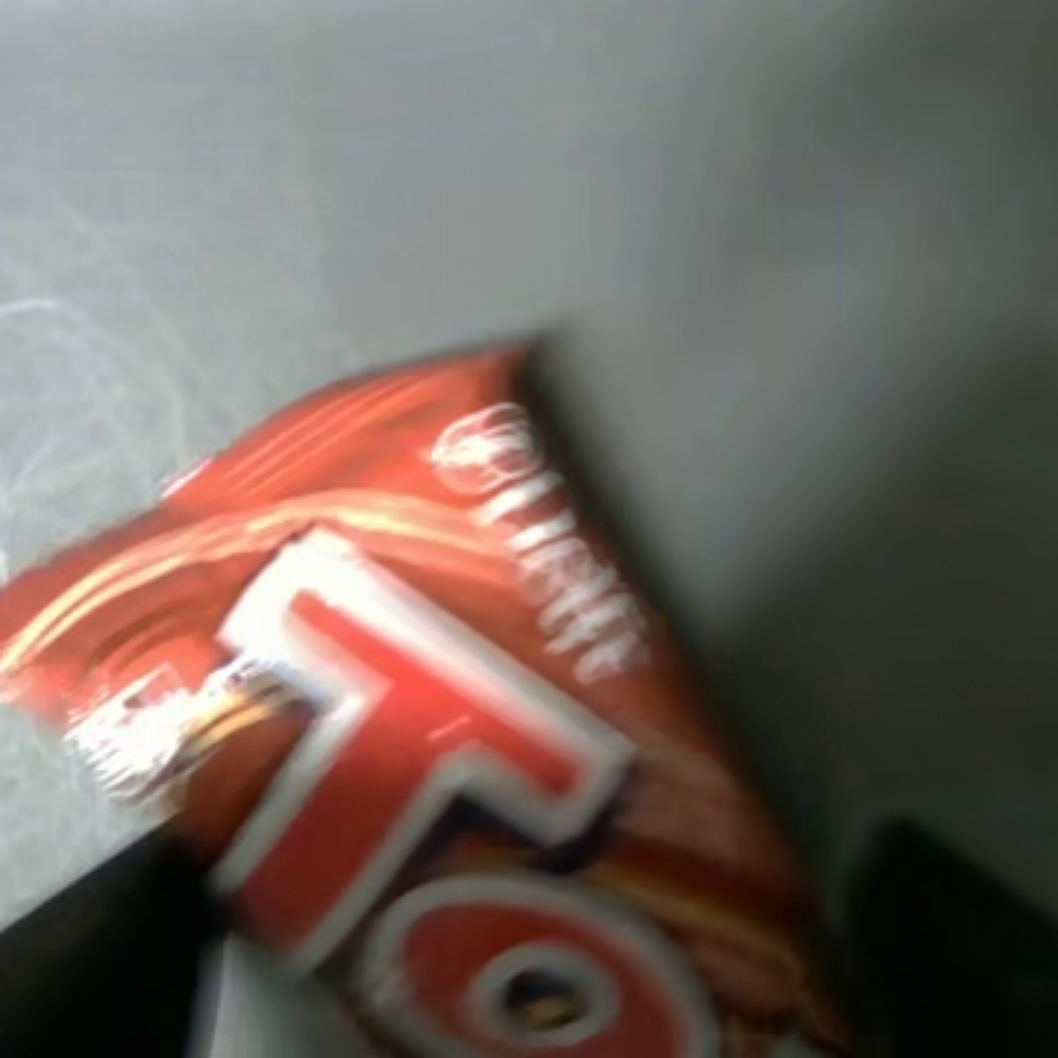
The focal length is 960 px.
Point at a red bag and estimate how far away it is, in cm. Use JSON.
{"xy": [436, 736], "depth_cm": 7.9}
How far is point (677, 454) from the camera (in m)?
0.095
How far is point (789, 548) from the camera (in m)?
0.097
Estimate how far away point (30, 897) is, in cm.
9.5
